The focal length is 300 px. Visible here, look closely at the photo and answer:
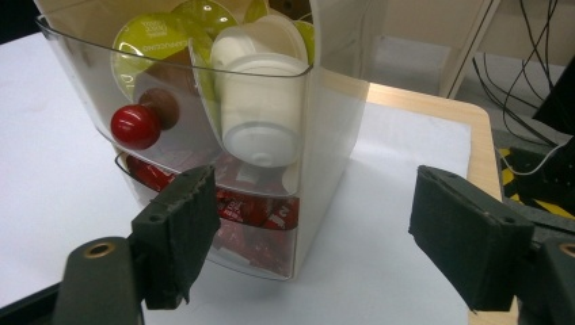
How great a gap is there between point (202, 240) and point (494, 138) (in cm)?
168.6

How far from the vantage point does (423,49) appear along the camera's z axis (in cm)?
214.9

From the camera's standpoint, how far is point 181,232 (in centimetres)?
7.0

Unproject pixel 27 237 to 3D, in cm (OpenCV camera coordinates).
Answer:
(-20.3, 5.9, 23.0)

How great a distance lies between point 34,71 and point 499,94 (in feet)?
6.828

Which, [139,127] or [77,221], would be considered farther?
[77,221]

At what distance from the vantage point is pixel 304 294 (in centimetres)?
20.4

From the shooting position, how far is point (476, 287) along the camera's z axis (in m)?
0.070

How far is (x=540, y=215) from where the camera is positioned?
1085 mm

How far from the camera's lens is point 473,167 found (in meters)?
0.327

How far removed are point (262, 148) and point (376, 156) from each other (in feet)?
0.707

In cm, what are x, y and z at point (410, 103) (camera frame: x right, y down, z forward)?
(17.3, -8.3, 41.4)

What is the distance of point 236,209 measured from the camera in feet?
0.543

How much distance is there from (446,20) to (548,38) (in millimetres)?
391

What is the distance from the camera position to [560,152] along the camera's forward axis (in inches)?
44.86

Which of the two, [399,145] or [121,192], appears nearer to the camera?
[121,192]

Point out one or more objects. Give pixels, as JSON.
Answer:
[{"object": "white pod", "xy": [262, 102]}]

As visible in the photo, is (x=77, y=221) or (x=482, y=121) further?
(x=482, y=121)
